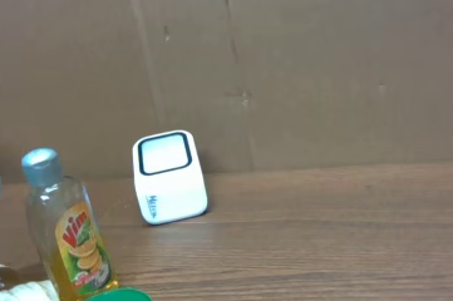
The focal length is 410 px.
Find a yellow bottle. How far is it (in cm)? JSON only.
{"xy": [62, 223], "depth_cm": 36.6}
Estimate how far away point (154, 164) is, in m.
0.552
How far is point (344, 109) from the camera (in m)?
0.571
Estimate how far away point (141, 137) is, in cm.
69.1
